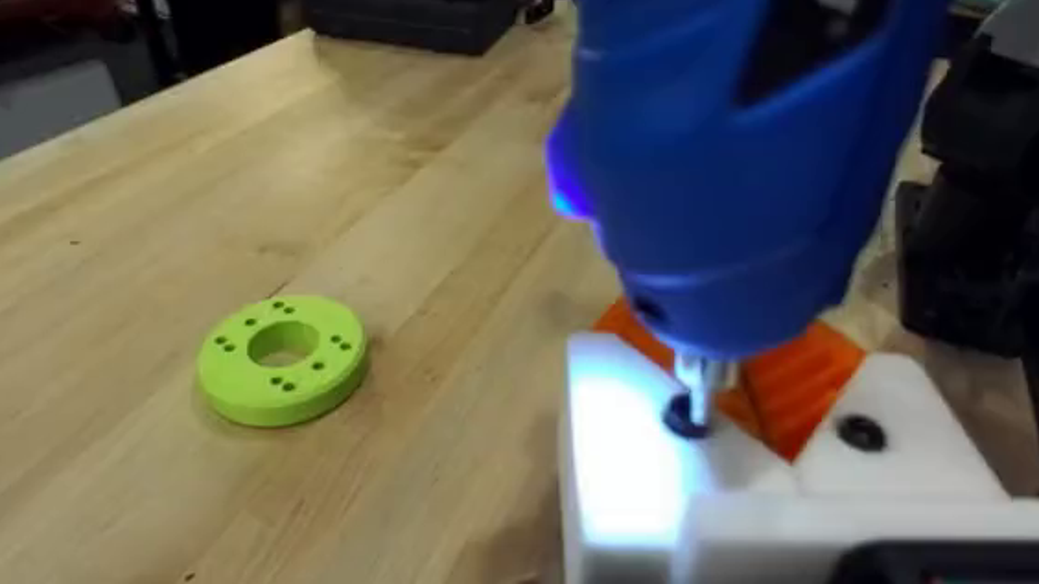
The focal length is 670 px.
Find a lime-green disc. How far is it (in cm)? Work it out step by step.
Position in the image: (280, 356)
Edge pixels: (199, 362), (363, 362)
Span in pixels = 363 - 199 = 164 px
Actual span ≈ 8.6 cm
Distance from the camera = focal length * actual span / span in pixels = 670 * 8.6 / 164 = 35.1 cm
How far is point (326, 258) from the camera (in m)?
0.469
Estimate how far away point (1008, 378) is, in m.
0.400
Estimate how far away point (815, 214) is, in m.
0.103
